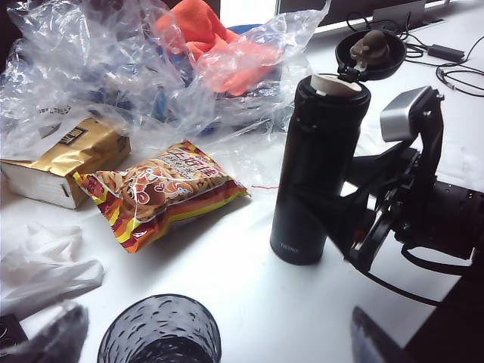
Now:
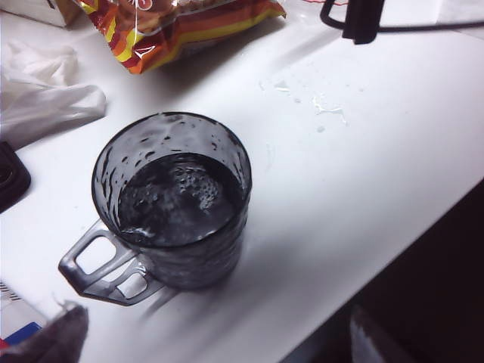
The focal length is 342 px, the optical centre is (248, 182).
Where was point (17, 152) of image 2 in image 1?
[21, 322]
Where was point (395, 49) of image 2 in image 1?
hidden
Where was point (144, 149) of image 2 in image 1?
[137, 324]
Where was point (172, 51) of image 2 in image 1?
[161, 230]
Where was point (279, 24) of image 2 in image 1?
[247, 200]
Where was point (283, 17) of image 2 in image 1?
[250, 196]
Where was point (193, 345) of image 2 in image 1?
out of view
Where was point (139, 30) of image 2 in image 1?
[137, 219]
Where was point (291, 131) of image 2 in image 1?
[258, 291]
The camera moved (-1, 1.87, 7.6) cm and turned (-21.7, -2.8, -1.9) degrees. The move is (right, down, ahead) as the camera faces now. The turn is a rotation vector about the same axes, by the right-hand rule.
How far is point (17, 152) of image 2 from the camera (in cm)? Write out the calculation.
Same point in image 1: (21, 322)
Lens distortion: small
With the camera's turn undone = (21, 322) rotated by (21.7, 2.8, 1.9) degrees = (57, 177)
Disparity in x = 57 − 17 = 40 px
Pixels from centre = 57 − 248 = -191 px
Depth = (focal length × move right − pixels from centre × move ahead) ÷ disparity = (342 × (-1) − (-191) × 7.6) ÷ 40 = (-342 − (-1451.6)) ÷ 40 = 1109.6 ÷ 40 = 27.7 cm
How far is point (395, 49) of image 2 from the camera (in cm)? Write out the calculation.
Same point in image 1: hidden, so can't triangulate
Depth ≈ 35.6 cm
